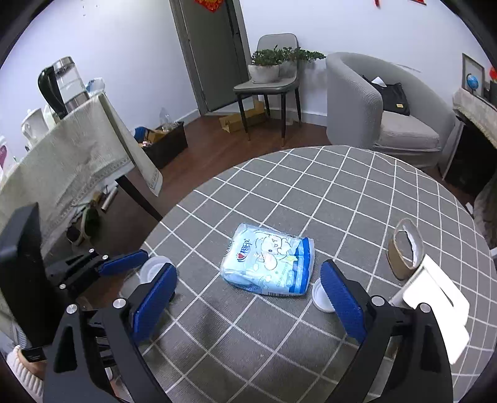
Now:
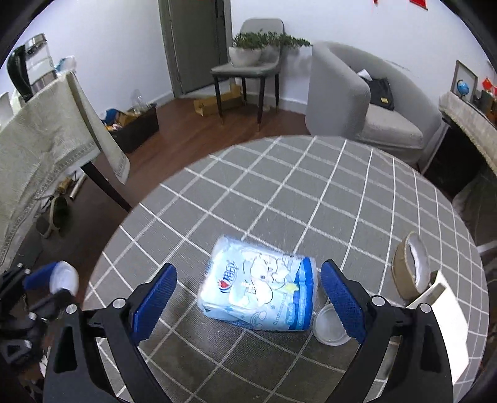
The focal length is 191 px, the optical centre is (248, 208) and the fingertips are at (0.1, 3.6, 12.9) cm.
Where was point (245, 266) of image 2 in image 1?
[257, 242]
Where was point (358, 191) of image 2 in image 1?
[358, 189]
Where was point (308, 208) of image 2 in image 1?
[312, 204]
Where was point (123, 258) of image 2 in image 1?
[162, 245]
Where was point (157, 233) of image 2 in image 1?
[191, 226]
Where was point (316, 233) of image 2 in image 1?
[318, 223]
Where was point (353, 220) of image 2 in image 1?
[352, 212]
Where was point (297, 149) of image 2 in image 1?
[307, 158]
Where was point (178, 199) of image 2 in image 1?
[208, 201]
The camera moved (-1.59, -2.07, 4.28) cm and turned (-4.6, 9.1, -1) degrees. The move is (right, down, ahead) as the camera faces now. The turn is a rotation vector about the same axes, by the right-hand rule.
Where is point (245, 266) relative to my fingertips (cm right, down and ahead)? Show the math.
Match in image 1: (257, 242)
Lens distortion: small
With the camera's turn undone = (257, 242) rotated by (4.6, -9.1, 1) degrees = (226, 226)
Parallax in y = 226 - 266 = -40 px
Pixels from centre = 226 - 208 = 18 px
Depth = (focal length * move down - pixels from centre * move ahead) / parallax = (191 * (-2.07) - 18 * 4.28) / (-40) = (-395.37 - 77.04) / (-40) = -472.41 / (-40) = 11.8 cm
Right of the camera = (x - centre x) * depth / focal length = (245 - 248) * 11.8 / 191 = -0.2 cm
Down from the camera = (y - centre y) * depth / focal length = (266 - 208) * 11.8 / 191 = 3.6 cm
From the fingertips = (right, down, depth) - fingertips = (-0.2, 3.6, 11.8) - (0.1, 3.6, 12.9) = (-0.3, 0.0, -1.1) cm
Would the fingertips close on that exact spot? yes
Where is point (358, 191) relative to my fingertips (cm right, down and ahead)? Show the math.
Match in image 1: (358, 189)
Lens distortion: large, but it mostly cancels out here
With the camera's turn undone = (358, 189) rotated by (4.6, -9.1, 1) degrees = (322, 177)
Parallax in x = 322 - 358 = -36 px
Pixels from centre = 322 - 248 = 74 px
Depth = (focal length * move right - pixels from centre * move ahead) / parallax = (191 * (-1.59) - 74 * 4.28) / (-36) = (-303.69 - 316.72) / (-36) = -620.41 / (-36) = 17.2 cm
Right of the camera ≈ 11.3 cm
Down from the camera ≈ -1.8 cm
From the fingertips = (right, down, depth) - fingertips = (11.3, -1.8, 17.2) - (0.1, 3.6, 12.9) = (11.2, -5.4, 4.3) cm
Would the fingertips close on that exact spot? no
